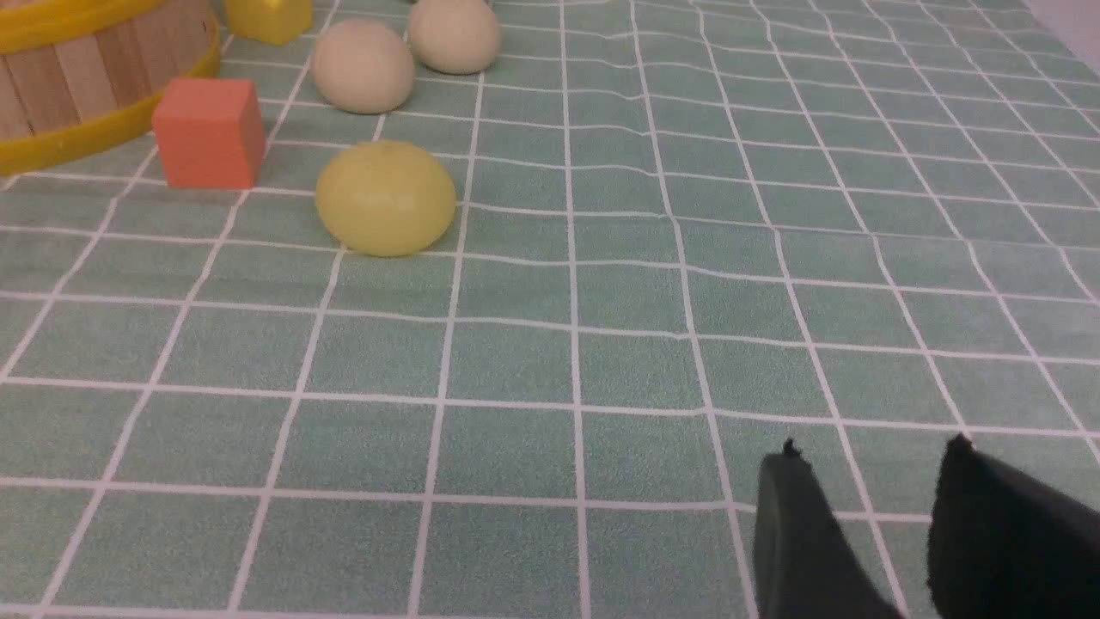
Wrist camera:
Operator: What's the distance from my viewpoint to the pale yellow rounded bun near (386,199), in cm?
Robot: 30.5 cm.
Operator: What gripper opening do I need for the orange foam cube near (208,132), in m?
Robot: Approximately 0.046 m.
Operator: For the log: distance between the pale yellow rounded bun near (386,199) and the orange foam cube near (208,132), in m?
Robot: Estimated: 0.089 m.
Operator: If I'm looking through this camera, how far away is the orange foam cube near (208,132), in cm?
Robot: The camera is 32.9 cm from the orange foam cube near (208,132).
